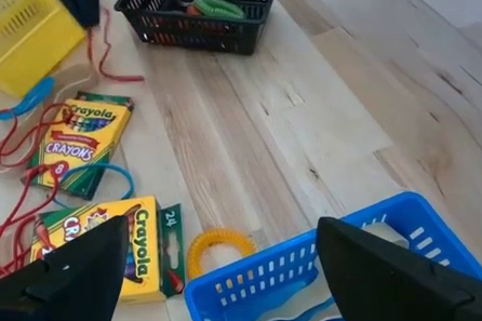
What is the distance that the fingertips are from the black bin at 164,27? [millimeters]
320 mm.
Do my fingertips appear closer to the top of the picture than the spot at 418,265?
Yes.
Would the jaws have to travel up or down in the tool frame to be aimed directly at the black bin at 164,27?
Up.
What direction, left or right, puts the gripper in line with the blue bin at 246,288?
Right.
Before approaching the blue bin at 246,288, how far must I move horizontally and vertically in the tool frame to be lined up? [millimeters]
Right: 26 mm / down: 96 mm.
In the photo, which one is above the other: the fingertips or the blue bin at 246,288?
The fingertips.
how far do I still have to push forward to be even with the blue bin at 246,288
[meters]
0.092 m.
